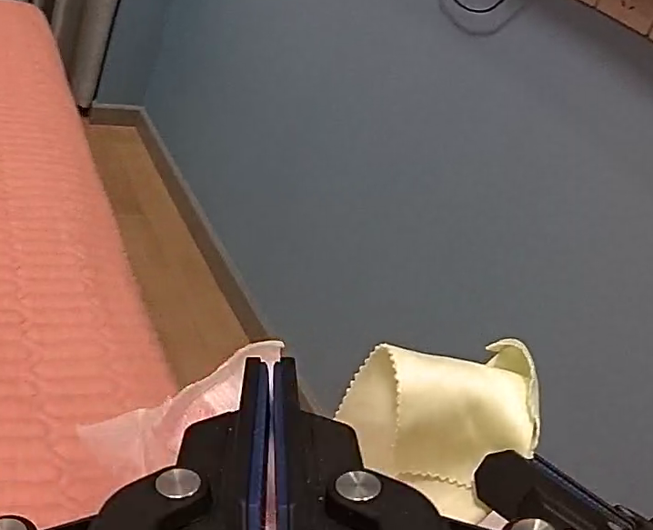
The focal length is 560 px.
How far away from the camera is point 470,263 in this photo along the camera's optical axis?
31.43 inches

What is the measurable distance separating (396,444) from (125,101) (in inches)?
69.72

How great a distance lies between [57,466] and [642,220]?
64.4 centimetres

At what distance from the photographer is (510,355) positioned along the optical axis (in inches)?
6.85

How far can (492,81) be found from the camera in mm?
741

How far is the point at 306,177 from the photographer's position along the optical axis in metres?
1.083

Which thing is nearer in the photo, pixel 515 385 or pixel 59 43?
pixel 515 385

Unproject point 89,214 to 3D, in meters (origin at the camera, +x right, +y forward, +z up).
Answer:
(-0.256, 0.567, 0.054)

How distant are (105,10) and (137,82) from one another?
0.272 meters

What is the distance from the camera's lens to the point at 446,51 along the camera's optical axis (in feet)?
2.619

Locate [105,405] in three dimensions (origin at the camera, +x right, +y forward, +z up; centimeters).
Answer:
(-16.8, 39.9, -11.1)

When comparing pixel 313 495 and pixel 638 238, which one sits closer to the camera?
pixel 313 495

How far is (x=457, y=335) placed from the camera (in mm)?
822

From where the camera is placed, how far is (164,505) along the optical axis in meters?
0.074

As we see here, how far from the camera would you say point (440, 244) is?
33.02 inches

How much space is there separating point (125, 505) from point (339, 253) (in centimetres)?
94.6

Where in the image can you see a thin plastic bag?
[163,429]

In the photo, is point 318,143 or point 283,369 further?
point 318,143
